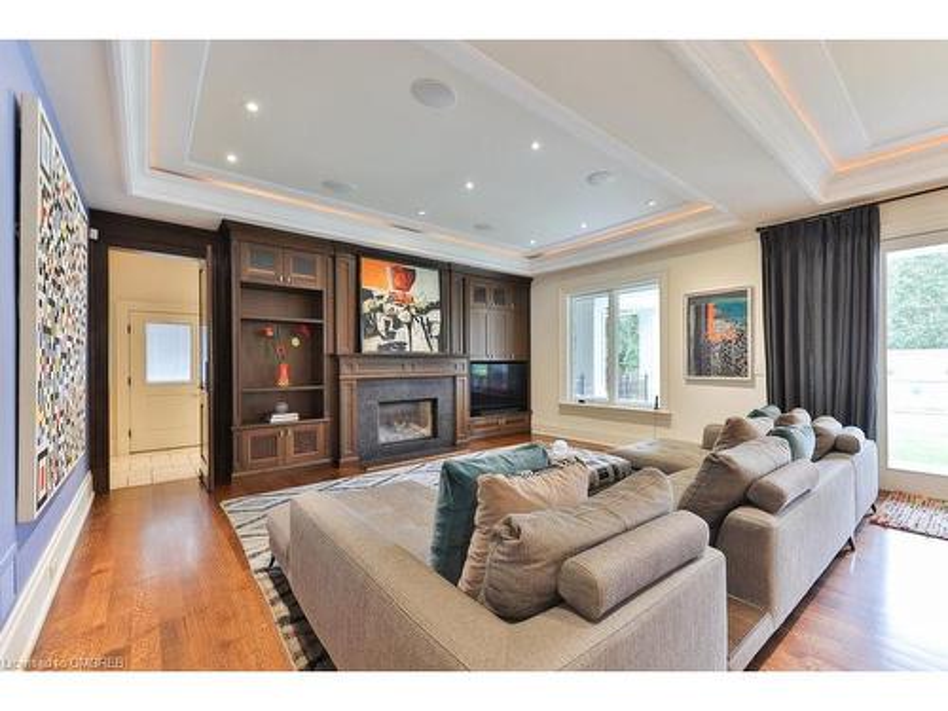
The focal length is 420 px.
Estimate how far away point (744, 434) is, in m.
2.252
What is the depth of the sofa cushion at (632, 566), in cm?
106.0
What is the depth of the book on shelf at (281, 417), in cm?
455.9
